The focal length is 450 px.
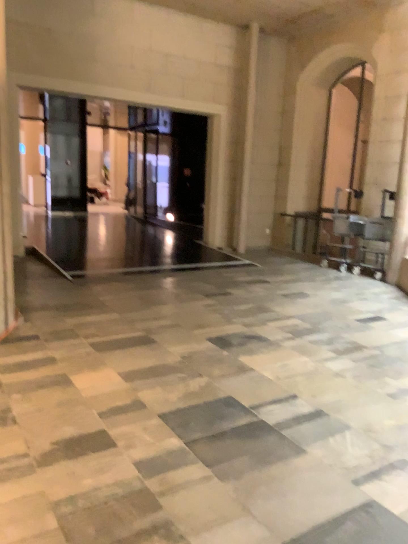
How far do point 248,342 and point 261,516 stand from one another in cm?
232

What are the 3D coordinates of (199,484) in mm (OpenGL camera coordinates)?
(-26, -1080, -2270)

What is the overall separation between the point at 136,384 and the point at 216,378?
2.06 feet

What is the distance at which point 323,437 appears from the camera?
2748 millimetres

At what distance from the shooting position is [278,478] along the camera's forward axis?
2.35m

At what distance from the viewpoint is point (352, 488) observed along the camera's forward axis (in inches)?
90.4

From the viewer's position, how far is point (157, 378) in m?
3.46

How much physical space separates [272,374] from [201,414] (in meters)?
0.90

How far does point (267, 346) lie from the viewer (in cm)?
425

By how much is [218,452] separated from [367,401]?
4.27 feet

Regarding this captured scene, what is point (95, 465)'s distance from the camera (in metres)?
2.39

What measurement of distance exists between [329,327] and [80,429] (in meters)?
3.05

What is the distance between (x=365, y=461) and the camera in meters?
2.53

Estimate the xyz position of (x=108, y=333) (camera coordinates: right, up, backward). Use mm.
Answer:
(-937, -614, -4371)

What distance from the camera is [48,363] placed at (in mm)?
3652

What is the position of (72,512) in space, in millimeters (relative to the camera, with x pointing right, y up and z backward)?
(-604, -1100, -2049)

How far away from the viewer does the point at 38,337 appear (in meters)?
4.18
